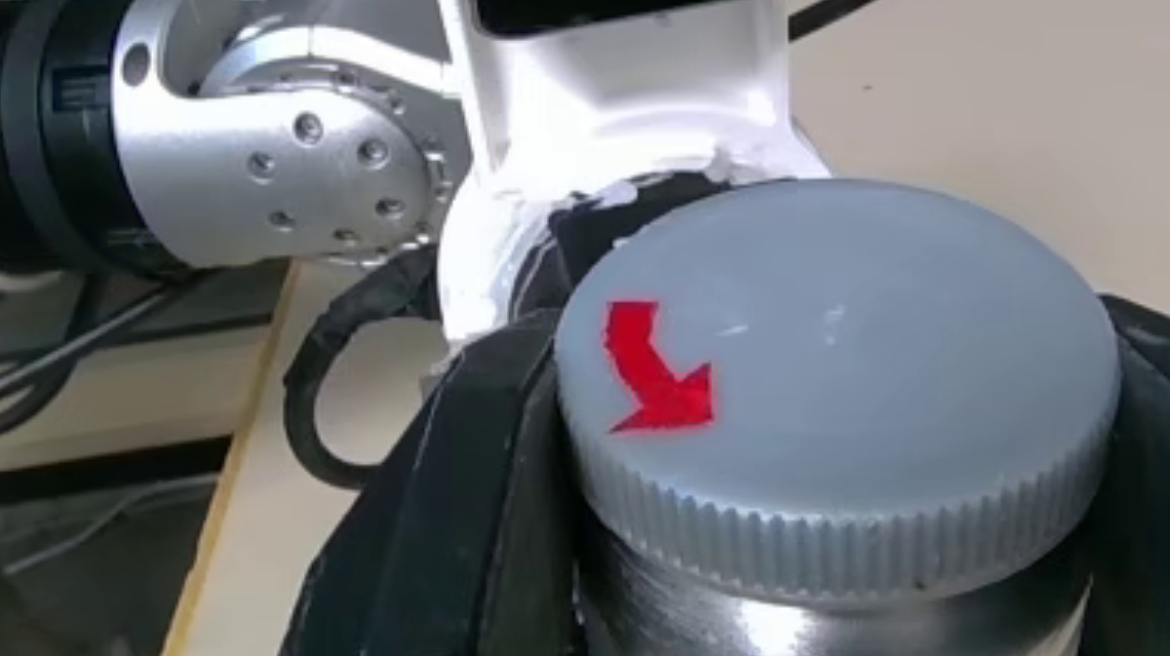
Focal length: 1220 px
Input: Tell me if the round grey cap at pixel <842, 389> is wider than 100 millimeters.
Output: no
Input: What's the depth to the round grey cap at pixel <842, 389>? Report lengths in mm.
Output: 108 millimeters
